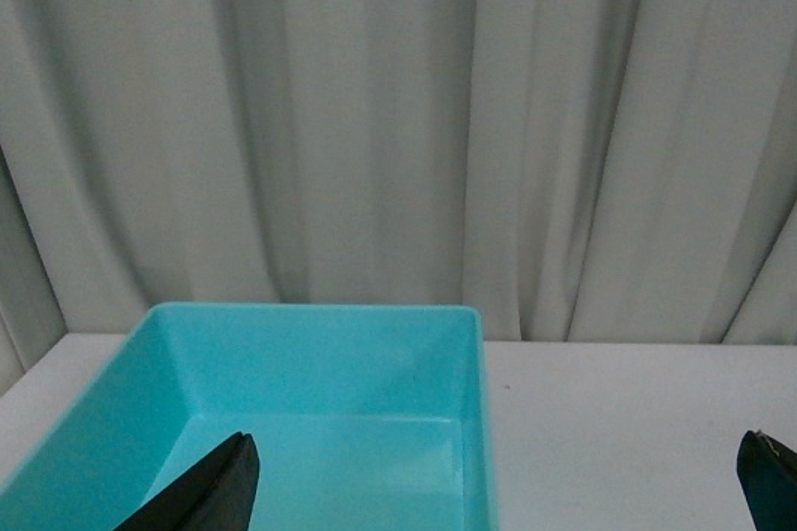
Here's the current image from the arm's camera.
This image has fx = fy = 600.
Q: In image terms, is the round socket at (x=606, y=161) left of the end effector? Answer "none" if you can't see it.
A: none
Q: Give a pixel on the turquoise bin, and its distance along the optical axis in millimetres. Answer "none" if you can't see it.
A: (x=120, y=407), 393 millimeters
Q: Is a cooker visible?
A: no
